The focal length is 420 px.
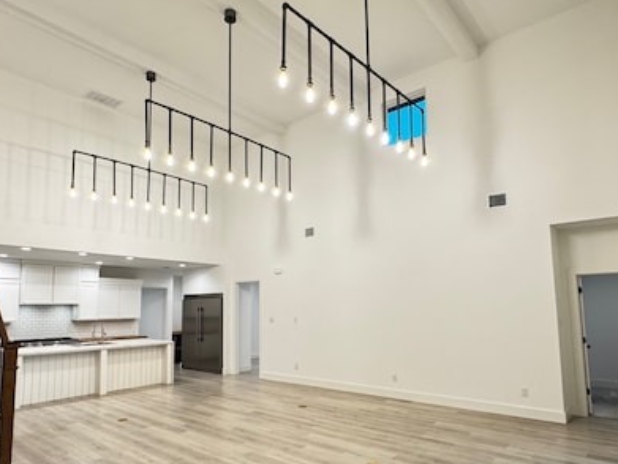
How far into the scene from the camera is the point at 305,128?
850cm

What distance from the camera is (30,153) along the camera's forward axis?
6858 mm

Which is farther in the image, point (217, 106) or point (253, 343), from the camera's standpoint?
point (253, 343)

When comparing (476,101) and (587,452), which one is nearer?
(587,452)

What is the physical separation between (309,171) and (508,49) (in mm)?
3754

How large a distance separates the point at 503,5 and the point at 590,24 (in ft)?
3.43

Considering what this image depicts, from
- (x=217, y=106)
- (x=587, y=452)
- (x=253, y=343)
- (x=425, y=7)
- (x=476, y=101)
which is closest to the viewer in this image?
(x=587, y=452)

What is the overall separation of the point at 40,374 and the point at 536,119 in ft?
26.5

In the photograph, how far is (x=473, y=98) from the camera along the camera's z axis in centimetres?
630

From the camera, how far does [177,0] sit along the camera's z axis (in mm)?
5189

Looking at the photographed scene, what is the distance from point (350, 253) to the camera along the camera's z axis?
7.34 meters

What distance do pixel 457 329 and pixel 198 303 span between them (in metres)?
6.25

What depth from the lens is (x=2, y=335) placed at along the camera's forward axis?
3.42m

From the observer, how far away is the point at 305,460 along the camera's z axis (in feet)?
12.8

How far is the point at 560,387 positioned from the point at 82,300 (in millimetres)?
8701

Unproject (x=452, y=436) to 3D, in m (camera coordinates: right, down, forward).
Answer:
(1.59, 2.28, 4.54)

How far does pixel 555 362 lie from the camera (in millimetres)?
5121

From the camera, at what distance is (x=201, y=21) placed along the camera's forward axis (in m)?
5.55

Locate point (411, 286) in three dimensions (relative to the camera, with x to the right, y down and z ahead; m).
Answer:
(1.57, 0.87, 6.49)

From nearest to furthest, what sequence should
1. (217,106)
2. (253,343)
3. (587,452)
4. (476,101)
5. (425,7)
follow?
(587,452)
(425,7)
(476,101)
(217,106)
(253,343)

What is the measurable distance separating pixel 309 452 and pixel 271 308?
455 centimetres

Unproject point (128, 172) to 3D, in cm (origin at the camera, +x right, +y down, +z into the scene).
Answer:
(-352, -111, 817)

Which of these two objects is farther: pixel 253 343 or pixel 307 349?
pixel 253 343
